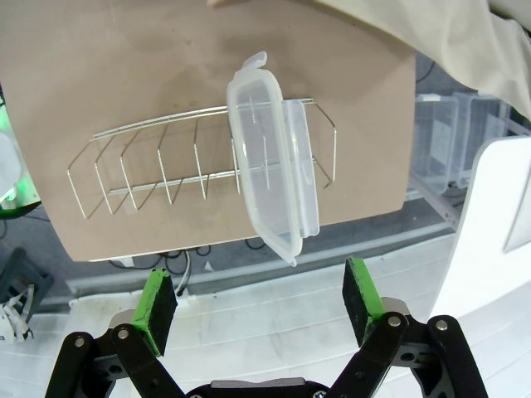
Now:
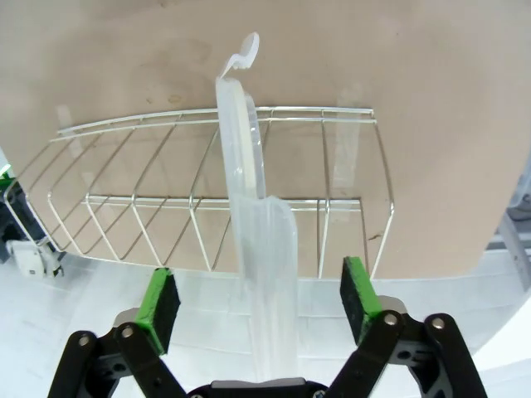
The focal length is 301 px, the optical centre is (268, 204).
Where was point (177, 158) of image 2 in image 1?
[194, 144]
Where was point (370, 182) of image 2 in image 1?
[318, 142]
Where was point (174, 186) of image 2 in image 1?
[190, 166]
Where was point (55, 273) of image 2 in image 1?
[24, 336]
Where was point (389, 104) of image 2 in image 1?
[322, 92]
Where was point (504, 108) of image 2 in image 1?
[389, 83]
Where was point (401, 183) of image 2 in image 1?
[337, 140]
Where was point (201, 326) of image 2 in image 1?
[179, 363]
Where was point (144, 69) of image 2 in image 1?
[173, 84]
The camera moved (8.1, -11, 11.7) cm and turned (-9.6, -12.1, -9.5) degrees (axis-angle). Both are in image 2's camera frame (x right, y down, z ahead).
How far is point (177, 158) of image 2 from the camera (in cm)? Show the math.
Same point in image 1: (194, 144)
Lens distortion: small
Without the rotation = (194, 144) rotated by (9.6, 12.1, 9.5) degrees = (272, 85)
Disparity in x = 272 - 177 = 95 px
Pixels from centre = 272 - 268 = 4 px
Depth = (focal length * move right - pixels from centre * move ahead) / disparity = (301 * 8.1 - 4 * 11.7) / 95 = (2438.1 - 46.8) / 95 = 2391.3 / 95 = 25.2 cm
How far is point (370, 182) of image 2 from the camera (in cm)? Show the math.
Same point in image 1: (318, 142)
Lens distortion: small
Without the rotation = (318, 142) rotated by (9.6, 12.1, 9.5) degrees = (407, 97)
Disparity in y = 97 - 182 = -85 px
Pixels from centre = 97 - 204 = -107 px
Depth = (focal length * move down - pixels from centre * move ahead) / disparity = (301 * (-11) - (-107) * 11.7) / (-85) = (-3311 - (-1251.9)) / (-85) = -2059.1 / (-85) = 24.2 cm
